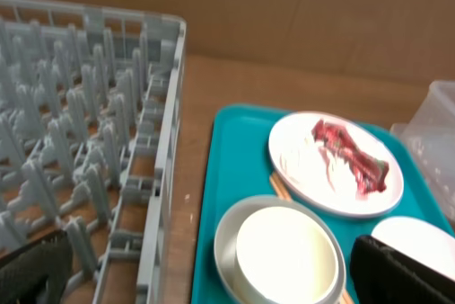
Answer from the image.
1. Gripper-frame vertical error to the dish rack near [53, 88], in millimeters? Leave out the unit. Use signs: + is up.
-30
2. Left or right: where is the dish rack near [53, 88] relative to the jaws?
left
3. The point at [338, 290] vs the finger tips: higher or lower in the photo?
lower
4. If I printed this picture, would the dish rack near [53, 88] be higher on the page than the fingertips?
yes
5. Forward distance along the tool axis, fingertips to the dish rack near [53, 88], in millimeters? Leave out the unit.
300
